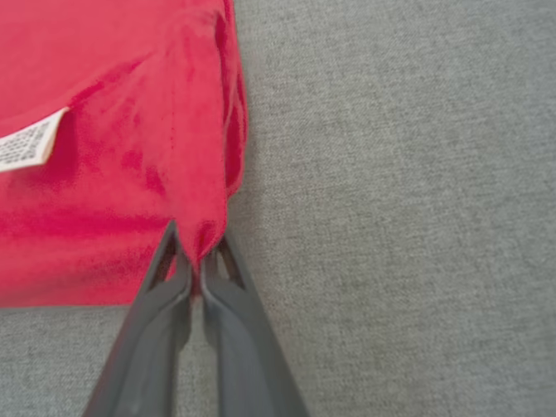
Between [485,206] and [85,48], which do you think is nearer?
[485,206]

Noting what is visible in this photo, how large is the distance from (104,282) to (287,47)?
0.11 metres

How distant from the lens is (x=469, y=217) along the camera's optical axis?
0.13m

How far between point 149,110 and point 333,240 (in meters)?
0.07

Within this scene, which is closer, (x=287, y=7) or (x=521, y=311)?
(x=521, y=311)

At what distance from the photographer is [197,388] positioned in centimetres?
11.4

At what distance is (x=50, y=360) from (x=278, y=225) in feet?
0.28

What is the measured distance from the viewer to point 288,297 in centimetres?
12.3

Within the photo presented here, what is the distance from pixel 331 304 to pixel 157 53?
11.0 cm

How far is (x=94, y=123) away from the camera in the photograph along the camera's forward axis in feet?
0.47

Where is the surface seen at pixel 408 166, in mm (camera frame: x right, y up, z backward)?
(40, 13, -136)

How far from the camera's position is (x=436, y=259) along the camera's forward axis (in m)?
0.12

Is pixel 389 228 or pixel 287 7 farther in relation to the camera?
pixel 287 7

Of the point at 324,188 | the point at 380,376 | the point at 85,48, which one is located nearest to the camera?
the point at 380,376

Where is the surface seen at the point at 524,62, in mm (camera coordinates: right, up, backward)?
(81, 48, -148)

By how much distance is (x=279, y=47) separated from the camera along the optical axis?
16.0 centimetres

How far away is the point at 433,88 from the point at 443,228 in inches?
1.97

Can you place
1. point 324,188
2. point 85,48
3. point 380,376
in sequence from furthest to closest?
point 85,48 → point 324,188 → point 380,376

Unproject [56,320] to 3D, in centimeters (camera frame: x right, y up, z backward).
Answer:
(-7.5, -3.8, -12.7)

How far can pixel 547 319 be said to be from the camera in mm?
117

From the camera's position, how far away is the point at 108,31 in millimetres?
170

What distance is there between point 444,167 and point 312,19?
0.257 ft

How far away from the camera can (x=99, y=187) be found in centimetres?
13.4
